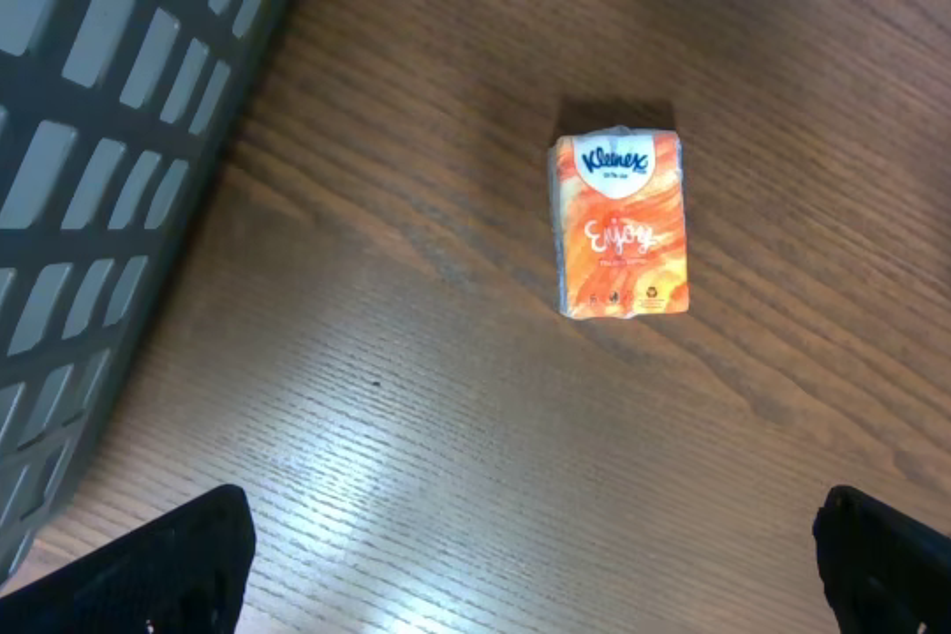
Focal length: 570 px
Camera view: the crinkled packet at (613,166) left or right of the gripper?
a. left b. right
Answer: b
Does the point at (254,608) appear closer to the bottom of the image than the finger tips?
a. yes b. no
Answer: a
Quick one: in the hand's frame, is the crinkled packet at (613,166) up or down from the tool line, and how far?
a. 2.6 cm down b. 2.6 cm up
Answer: b
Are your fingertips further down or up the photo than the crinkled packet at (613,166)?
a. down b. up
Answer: a
